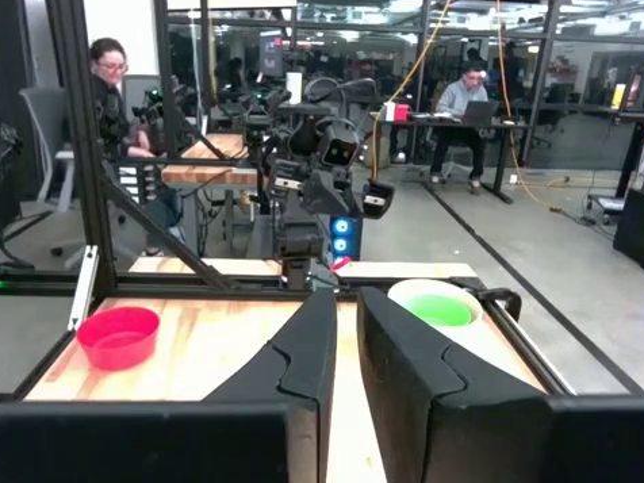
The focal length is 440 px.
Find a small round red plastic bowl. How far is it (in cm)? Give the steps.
Pixel: (118, 332)
Edge pixels: (77, 338), (156, 338)
Span in the image = 156 - 77 = 79 px
Real span ≈ 12.1 cm
Depth = focal length · real span / span in the image = 440 · 12.1 / 79 = 67.4 cm
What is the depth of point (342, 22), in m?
4.361
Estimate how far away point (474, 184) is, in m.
4.747
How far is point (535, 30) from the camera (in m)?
4.217
